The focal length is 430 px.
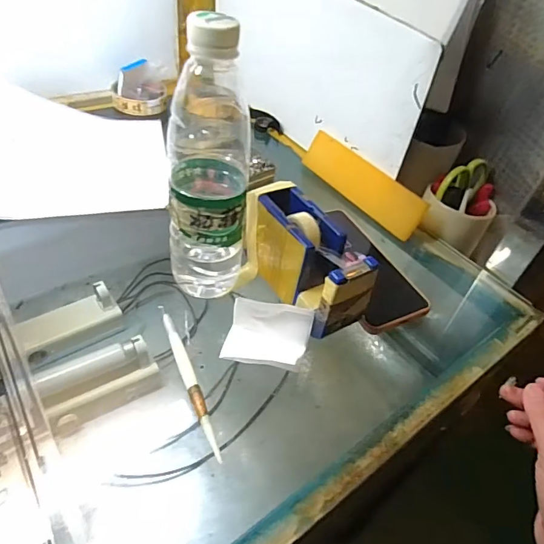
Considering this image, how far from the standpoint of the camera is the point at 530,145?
48.2 centimetres

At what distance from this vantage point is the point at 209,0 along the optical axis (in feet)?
2.23

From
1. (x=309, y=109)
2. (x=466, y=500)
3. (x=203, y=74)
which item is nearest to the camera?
(x=203, y=74)

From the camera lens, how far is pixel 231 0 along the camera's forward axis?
64.8 cm

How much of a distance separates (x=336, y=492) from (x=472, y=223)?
1.151ft

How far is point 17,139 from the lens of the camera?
0.52m

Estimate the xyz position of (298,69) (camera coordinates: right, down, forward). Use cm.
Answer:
(3.7, -27.5, 58.6)

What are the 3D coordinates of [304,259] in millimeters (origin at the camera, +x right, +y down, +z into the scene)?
(27, -10, 355)

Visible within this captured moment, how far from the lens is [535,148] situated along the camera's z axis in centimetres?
47.8

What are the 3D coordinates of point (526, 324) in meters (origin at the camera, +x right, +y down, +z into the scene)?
(0.256, 0.053, 0.435)

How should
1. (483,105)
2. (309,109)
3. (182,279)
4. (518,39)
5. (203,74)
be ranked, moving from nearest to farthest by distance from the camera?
(203,74), (182,279), (518,39), (483,105), (309,109)

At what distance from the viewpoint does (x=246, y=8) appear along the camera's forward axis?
2.058 feet

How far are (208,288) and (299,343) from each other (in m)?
0.11

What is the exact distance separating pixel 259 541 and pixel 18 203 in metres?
0.42

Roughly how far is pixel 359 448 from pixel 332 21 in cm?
46.8

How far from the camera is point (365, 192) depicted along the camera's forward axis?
0.54 meters

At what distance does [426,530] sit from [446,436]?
0.22 meters

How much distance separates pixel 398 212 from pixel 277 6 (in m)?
0.32

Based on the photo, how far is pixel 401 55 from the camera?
17.42 inches

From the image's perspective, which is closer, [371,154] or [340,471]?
[340,471]

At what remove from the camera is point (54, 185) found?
1.706 feet

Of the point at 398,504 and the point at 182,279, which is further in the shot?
the point at 398,504

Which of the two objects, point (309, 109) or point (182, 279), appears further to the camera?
point (309, 109)
